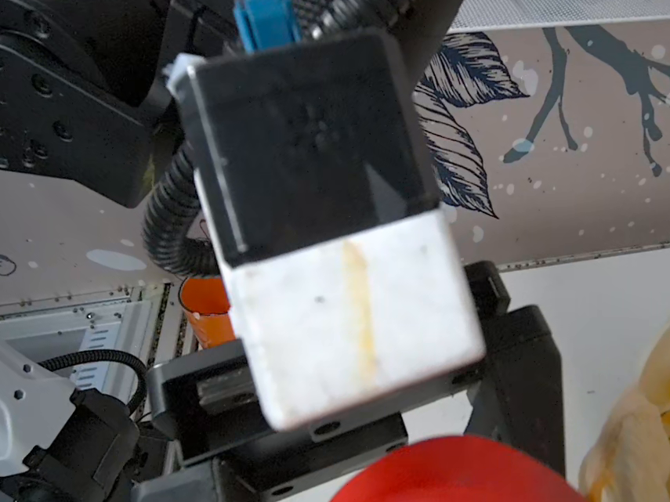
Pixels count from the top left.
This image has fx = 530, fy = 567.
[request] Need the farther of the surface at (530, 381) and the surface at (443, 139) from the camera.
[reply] It would be the surface at (443, 139).
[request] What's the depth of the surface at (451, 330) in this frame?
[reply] It's 66mm away.
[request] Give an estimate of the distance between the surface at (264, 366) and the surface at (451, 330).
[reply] ~23mm
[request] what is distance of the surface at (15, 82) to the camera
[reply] The surface at (15, 82) sits about 184mm away.
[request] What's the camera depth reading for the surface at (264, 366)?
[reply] I'd say 64mm.
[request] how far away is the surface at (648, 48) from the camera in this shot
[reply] It's about 598mm away.
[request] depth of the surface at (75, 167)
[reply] About 197mm from the camera.
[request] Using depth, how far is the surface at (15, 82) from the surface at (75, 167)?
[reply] My estimate is 27mm.
